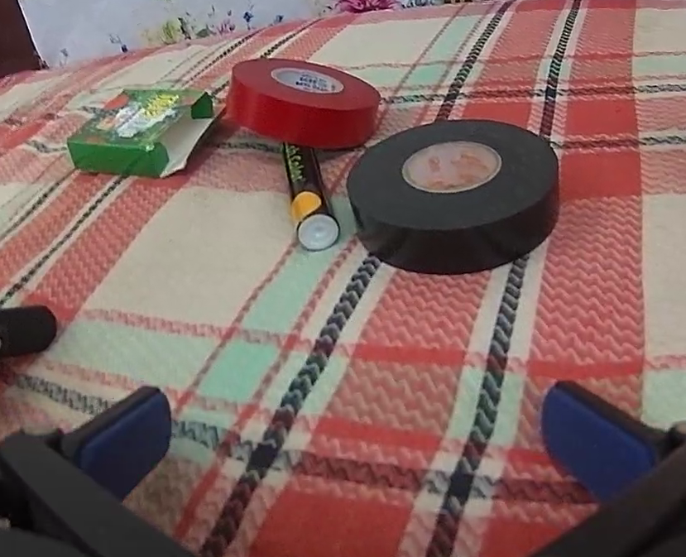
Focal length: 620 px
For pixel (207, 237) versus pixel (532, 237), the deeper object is pixel (207, 237).
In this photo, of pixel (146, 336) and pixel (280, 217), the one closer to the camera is pixel (146, 336).
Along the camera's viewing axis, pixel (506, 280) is 18.6 cm out.
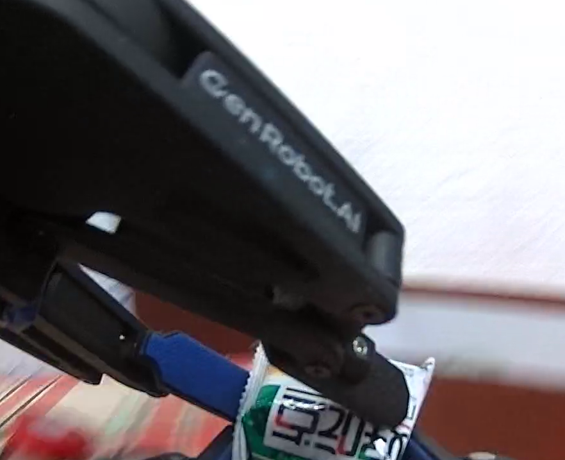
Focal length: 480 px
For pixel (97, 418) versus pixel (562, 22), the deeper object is pixel (562, 22).
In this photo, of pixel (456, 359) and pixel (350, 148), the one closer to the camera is pixel (456, 359).
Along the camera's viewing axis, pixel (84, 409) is 42.9 cm out.
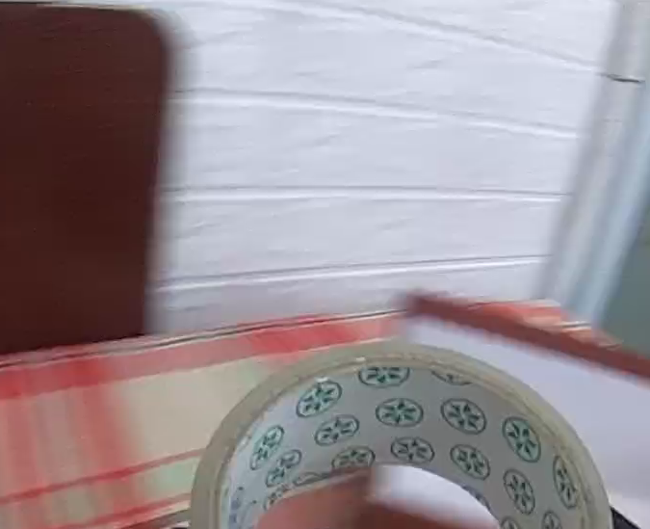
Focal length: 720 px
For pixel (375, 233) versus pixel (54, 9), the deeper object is pixel (375, 233).
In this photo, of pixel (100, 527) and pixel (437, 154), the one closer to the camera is pixel (100, 527).
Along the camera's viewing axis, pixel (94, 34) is 41.0 cm out.
